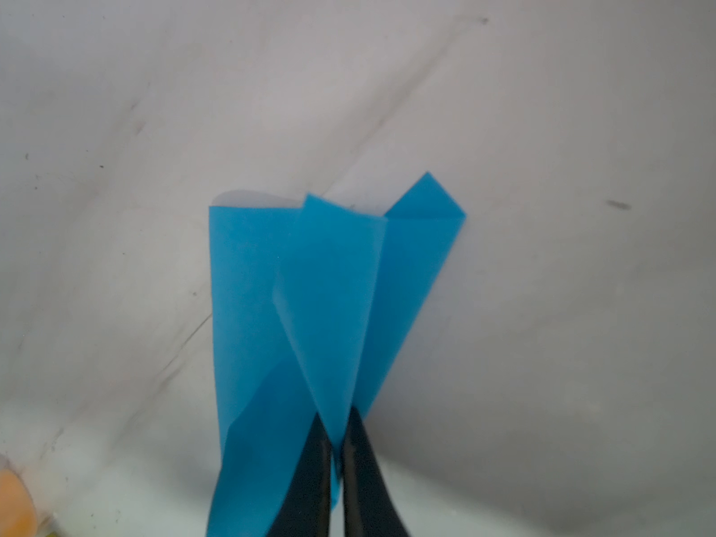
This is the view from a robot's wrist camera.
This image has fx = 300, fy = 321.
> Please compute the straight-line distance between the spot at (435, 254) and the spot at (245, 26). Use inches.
Roughly 3.2 in
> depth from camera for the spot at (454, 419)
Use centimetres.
Roughly 8.7 cm
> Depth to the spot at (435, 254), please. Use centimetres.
Roughly 7.8 cm
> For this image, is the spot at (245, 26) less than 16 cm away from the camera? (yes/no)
Yes
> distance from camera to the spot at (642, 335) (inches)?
Roughly 2.8 in
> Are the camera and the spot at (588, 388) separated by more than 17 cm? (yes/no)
No
